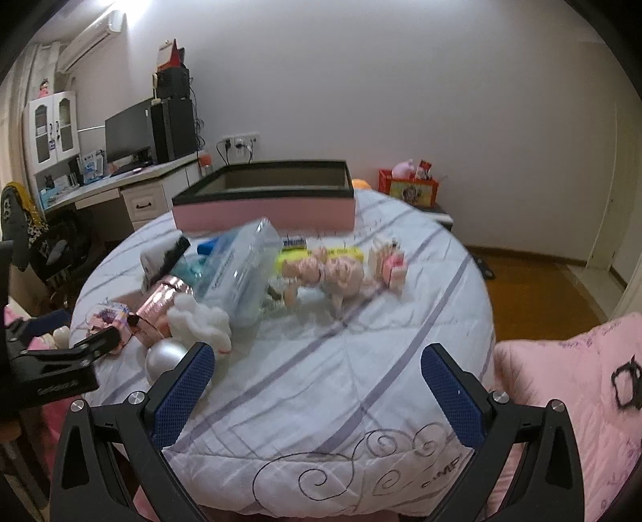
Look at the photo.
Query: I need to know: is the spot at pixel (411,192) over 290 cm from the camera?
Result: No.
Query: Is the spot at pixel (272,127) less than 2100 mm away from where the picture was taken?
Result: Yes.
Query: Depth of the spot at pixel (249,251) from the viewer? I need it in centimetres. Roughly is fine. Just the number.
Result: 18
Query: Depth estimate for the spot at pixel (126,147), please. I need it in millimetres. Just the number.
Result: 1138
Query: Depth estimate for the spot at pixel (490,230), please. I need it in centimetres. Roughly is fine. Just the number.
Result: 153
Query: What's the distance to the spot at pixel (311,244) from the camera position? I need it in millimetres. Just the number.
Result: 304
